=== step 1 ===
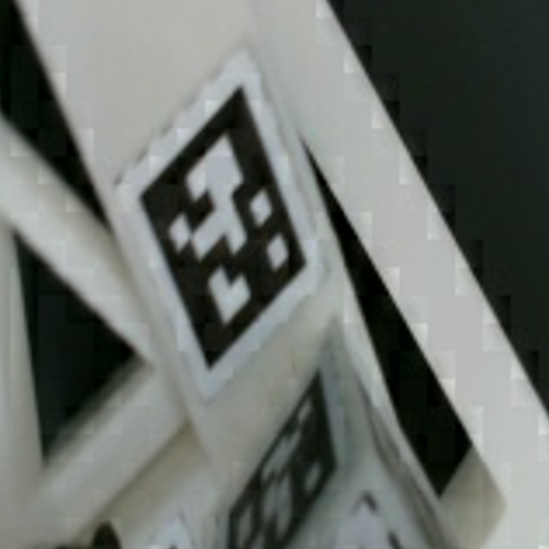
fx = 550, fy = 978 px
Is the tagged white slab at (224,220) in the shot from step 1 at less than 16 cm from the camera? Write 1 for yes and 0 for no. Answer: 1
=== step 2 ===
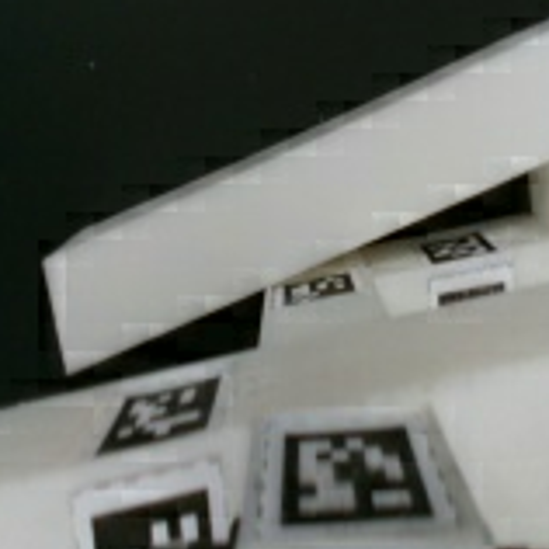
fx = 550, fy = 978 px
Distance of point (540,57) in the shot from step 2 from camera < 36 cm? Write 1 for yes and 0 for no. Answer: 1
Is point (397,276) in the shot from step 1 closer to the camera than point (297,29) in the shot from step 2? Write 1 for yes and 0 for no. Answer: 1
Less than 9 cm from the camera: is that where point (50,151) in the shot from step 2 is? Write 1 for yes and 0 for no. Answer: 0
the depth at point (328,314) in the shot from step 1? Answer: 11.3 cm
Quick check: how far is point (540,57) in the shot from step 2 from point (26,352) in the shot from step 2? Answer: 17.7 cm
